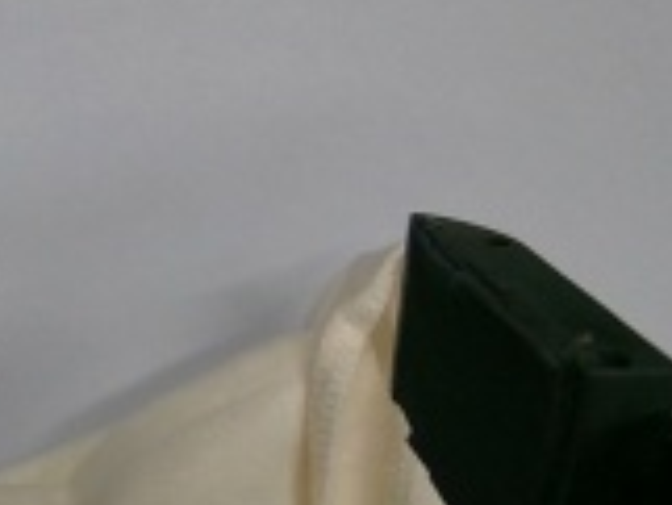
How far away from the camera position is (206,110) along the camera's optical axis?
21.8 cm

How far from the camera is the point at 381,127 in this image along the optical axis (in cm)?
23.9

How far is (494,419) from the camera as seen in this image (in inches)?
3.57

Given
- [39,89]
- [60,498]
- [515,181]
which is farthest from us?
[515,181]

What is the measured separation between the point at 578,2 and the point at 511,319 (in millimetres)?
237

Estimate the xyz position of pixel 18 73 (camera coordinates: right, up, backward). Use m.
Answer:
(-0.073, 0.042, -0.201)

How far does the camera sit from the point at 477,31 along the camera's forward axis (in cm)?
27.6

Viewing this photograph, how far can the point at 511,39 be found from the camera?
0.918ft

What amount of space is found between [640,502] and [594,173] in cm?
18.9

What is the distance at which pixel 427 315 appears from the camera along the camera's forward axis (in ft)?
0.341

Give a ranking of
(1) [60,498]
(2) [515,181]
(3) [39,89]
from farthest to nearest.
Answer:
(2) [515,181], (3) [39,89], (1) [60,498]

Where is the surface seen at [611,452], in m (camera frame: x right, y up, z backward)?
(0.022, -0.017, -0.082)

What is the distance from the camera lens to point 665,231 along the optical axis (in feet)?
0.861

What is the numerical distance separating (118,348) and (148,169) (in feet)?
0.152

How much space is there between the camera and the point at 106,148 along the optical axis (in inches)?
7.89

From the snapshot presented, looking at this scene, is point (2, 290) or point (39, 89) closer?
point (2, 290)

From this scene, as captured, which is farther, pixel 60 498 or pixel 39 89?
pixel 39 89

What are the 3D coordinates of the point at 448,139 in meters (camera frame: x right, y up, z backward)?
(0.027, 0.029, -0.247)

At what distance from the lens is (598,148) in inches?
10.63

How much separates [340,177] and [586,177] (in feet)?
0.240

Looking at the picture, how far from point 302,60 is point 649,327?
0.351 ft

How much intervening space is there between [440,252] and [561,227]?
0.151 meters
